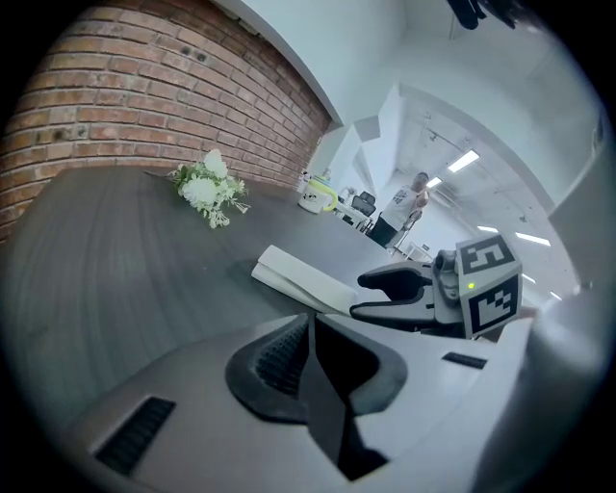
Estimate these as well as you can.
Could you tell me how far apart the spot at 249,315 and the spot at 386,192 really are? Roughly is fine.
Approx. 5.63 meters.

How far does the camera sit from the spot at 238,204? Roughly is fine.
Approx. 0.34 meters.

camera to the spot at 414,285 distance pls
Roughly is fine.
Approx. 0.17 meters.

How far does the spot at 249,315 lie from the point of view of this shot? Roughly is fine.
Approx. 0.15 meters.

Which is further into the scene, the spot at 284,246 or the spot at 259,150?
The spot at 259,150.

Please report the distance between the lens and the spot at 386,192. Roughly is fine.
Approx. 4.60 meters.

